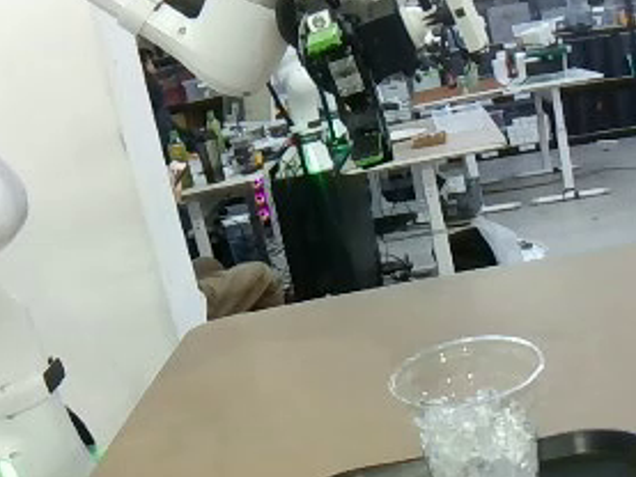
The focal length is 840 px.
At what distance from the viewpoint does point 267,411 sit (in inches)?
29.21

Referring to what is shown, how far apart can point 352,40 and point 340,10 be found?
0.095 feet

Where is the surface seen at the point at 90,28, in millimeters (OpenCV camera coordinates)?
(-540, -503, 1905)

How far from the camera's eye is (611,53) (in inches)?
223.57

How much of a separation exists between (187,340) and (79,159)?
111.4cm

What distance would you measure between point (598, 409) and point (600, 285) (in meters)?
0.271

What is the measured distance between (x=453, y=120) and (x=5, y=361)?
9.074 feet

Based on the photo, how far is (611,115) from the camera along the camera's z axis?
228.35 inches

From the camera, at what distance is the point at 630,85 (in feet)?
18.798

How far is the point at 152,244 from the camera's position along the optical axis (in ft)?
6.638

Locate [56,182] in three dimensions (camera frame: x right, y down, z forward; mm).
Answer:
(-649, -147, 2013)

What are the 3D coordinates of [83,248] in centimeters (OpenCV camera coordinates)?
(-58.7, 1.8, 204.7)

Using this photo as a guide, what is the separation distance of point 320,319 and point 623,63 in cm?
537.9

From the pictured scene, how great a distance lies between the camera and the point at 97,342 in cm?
211.0

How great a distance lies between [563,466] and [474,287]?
412 millimetres

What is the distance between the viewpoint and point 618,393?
59.3cm

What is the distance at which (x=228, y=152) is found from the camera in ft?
11.590

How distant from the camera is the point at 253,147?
135.57 inches
